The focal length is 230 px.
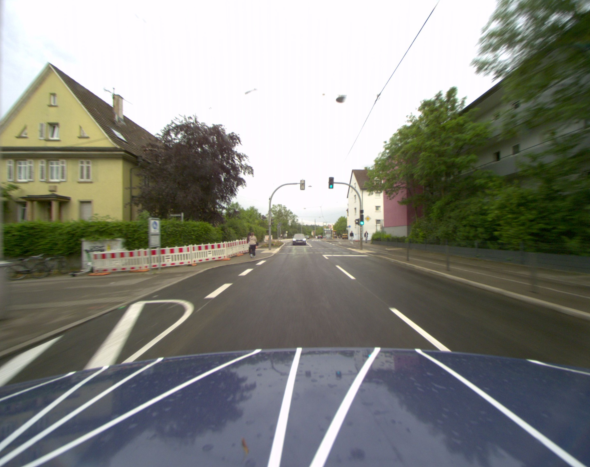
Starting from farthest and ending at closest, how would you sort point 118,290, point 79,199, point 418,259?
point 79,199 > point 418,259 > point 118,290

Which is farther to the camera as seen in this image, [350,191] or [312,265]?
[350,191]

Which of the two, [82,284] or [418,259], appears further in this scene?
[418,259]

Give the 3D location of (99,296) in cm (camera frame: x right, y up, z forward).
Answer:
(-601, -194, 729)

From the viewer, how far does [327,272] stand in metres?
9.44

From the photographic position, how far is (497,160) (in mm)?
16017

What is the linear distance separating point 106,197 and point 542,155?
25930 millimetres

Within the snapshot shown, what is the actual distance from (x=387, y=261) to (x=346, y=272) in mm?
4444

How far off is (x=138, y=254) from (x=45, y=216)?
42.6 ft

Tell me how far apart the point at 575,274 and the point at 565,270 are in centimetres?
35

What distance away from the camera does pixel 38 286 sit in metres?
9.78

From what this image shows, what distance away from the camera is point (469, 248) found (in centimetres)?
1335

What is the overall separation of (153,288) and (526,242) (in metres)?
15.5

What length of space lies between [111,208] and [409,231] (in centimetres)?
2405

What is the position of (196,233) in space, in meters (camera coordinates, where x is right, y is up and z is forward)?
(-6.20, 0.02, 14.82)

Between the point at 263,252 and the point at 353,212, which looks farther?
the point at 353,212

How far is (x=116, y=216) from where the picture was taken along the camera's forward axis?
691 inches

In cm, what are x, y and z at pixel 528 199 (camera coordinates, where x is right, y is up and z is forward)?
(1007, 145, 972)

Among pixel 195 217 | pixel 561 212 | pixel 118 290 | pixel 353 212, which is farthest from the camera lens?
pixel 353 212

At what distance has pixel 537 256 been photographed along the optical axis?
928 centimetres

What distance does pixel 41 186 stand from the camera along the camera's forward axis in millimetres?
17564

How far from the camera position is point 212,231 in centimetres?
1592

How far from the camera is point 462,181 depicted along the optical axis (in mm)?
14708
